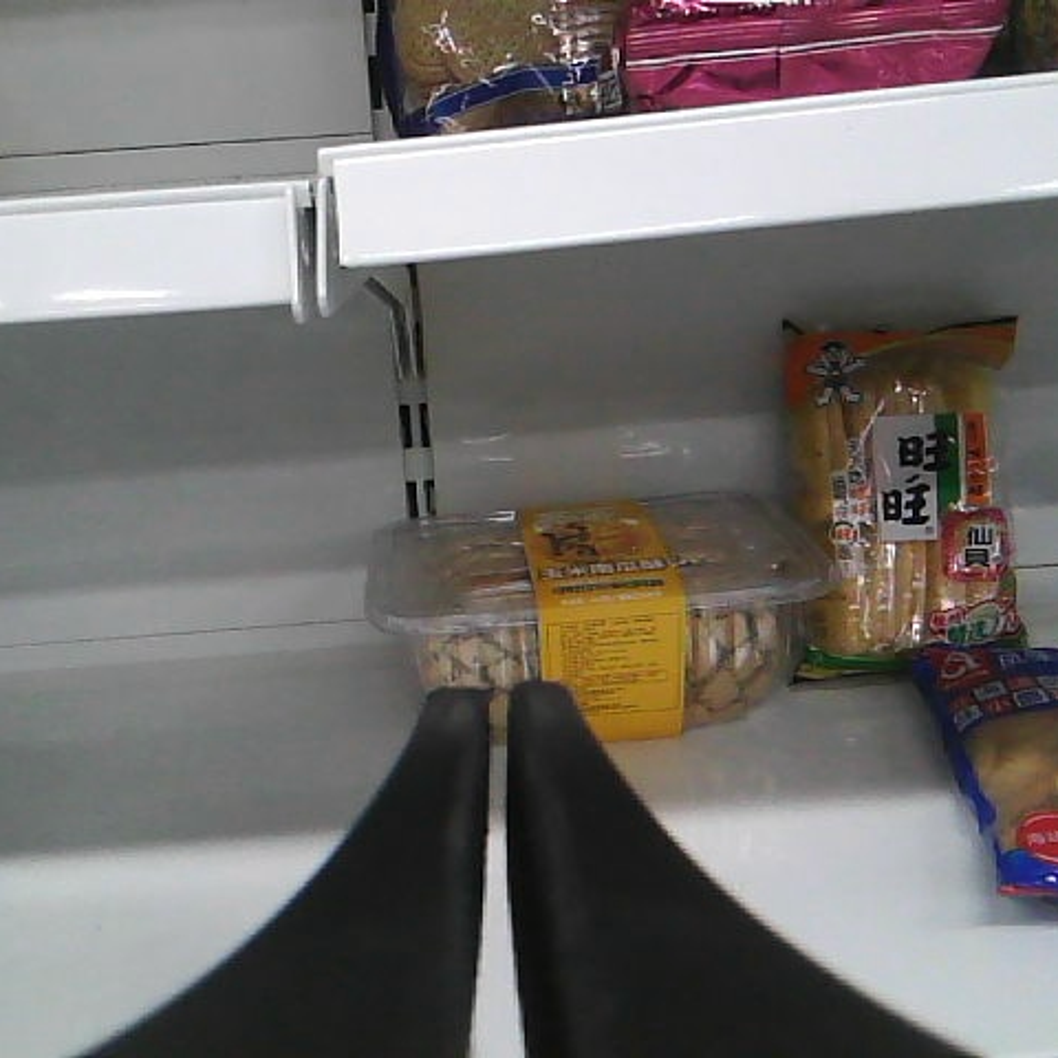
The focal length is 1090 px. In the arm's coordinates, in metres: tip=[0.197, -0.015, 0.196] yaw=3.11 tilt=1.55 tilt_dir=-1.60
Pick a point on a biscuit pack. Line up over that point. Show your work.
Biscuit pack: pixel (600, 620)
Going straight down, the gripper lands: below the picture
Error right in the picture ≈ 0.046 m
Error up in the picture ≈ 0.374 m
Picture right, in the arm's axes = (cos(yaw), sin(yaw)) = (cos(3.11), sin(3.11)) = (-1.000, 0.032)
Picture up, in the arm's axes = (-sin(yaw), cos(yaw)) = (-0.032, -1.000)
Move = error right * picture right + error up * picture up = 0.046 * (-1.000, 0.032) + 0.374 * (-0.032, -1.000) = (-0.058, -0.373) m
Goal = tip + move = (0.197, -0.015) + (-0.058, -0.373) = (0.139, -0.388) m
Length of the move = sqrt((-0.058)^2 + (-0.373)^2) = 0.377 m
Lined up to begin with (within 0.02 m)? 0.377 >= 0.02, so no
